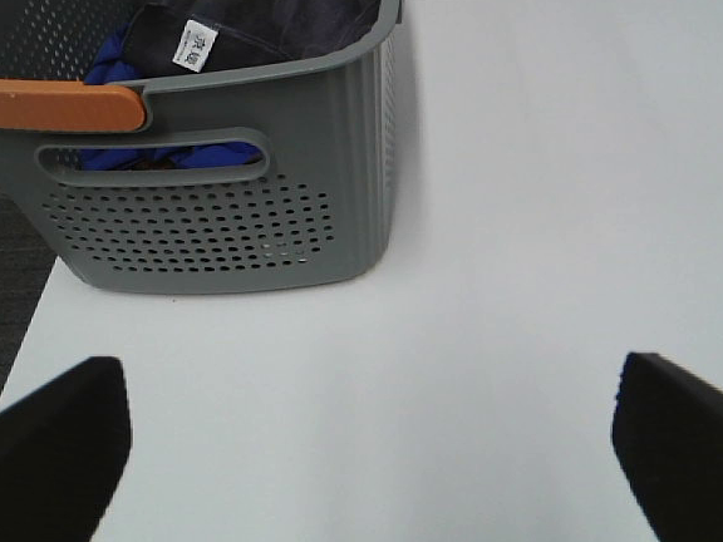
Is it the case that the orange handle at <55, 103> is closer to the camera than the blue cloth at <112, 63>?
Yes
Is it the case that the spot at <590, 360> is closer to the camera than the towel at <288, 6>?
Yes
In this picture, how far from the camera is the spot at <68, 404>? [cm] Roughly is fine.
10 cm
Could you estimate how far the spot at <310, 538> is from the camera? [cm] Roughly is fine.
35 cm
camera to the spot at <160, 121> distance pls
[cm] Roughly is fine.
30 cm
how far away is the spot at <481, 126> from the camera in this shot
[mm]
531 mm
